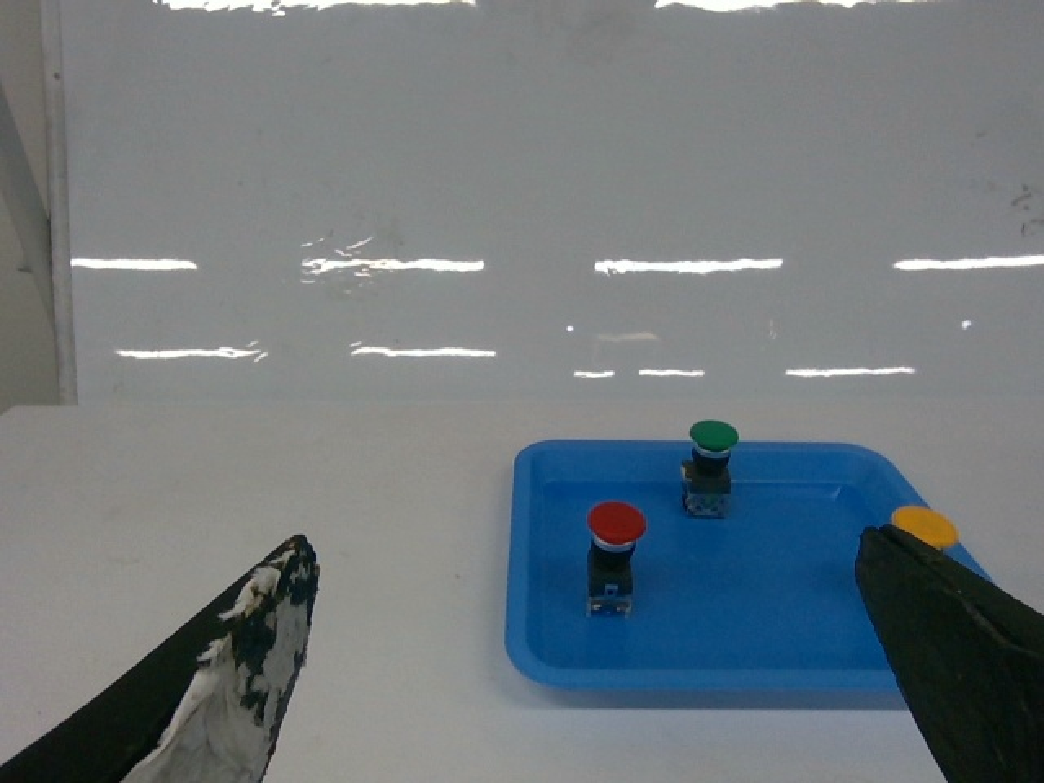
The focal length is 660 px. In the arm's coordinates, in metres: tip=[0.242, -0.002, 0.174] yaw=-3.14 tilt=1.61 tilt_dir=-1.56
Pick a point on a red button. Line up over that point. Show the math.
Red button: at (617, 522)
Spot straight below the gripper: below the picture
Gap right in the picture ≈ 0.048 m
Gap up in the picture ≈ 0.255 m
Picture right, in the arm's axes = (cos(yaw), sin(yaw)) = (cos(-3.14), sin(-3.14)) = (-1.000, -0.002)
Picture up, in the arm's axes = (-sin(yaw), cos(yaw)) = (0.002, -1.000)
Move = gap right · picture right + gap up · picture up = 0.048 · (-1.000, -0.002) + 0.255 · (0.002, -1.000) = (-0.047, -0.255) m
New position = tip + move = (0.242, -0.002) + (-0.047, -0.255) = (0.195, -0.257) m
Distance to move = √((-0.047)² + (-0.255)²) = 0.259 m
Lined up before the move (within 0.02 m)? 0.259 ≥ 0.02, so no
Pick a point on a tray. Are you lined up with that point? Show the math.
Tray: at (548, 659)
Spot straight below the gripper: below the picture
Gap right in the picture ≈ 0.006 m
Gap up in the picture ≈ 0.210 m
Picture right, in the arm's axes = (cos(yaw), sin(yaw)) = (cos(-3.14), sin(-3.14)) = (-1.000, -0.002)
Picture up, in the arm's axes = (-sin(yaw), cos(yaw)) = (0.002, -1.000)
Move = gap right · picture right + gap up · picture up = 0.006 · (-1.000, -0.002) + 0.210 · (0.002, -1.000) = (-0.006, -0.210) m
New position = tip + move = (0.242, -0.002) + (-0.006, -0.210) = (0.236, -0.212) m
Distance to move = √((-0.006)² + (-0.210)²) = 0.210 m
Lined up (within 0.02 m)? 0.210 ≥ 0.02, so no
